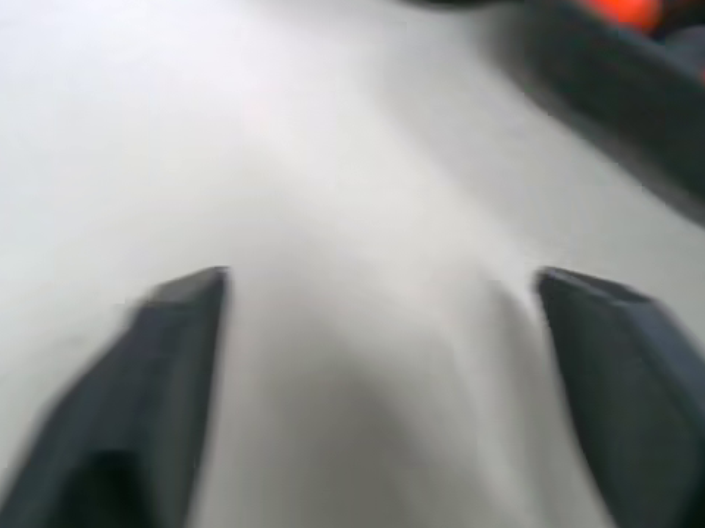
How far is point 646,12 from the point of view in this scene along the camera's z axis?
146mm

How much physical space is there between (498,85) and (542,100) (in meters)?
0.013

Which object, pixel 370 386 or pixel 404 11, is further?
pixel 404 11

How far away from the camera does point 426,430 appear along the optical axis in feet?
0.343

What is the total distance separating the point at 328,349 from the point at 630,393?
0.055 m

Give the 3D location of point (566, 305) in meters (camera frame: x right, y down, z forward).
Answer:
(0.034, 0.007, 0.095)

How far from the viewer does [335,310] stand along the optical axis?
0.118m

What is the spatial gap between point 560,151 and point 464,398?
0.074m

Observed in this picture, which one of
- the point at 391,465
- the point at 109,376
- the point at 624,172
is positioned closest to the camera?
the point at 109,376

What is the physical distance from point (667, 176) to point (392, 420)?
0.092 m

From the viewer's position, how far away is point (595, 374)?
0.084 meters

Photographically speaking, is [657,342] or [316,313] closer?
[657,342]

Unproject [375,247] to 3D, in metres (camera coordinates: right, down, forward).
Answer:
(0.005, -0.004, 0.127)

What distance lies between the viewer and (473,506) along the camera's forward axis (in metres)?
0.097

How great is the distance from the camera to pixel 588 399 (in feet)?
0.284

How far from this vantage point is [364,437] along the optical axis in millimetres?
103

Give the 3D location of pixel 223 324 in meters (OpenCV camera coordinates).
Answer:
(-0.020, 0.010, 0.092)

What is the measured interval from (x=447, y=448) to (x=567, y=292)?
3.4 centimetres

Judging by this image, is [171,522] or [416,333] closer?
[171,522]

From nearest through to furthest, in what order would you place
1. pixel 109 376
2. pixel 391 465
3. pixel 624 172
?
pixel 109 376 → pixel 391 465 → pixel 624 172

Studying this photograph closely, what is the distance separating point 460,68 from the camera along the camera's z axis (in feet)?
0.545

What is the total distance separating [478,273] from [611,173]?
1.95 inches

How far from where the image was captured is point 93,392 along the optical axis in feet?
0.216
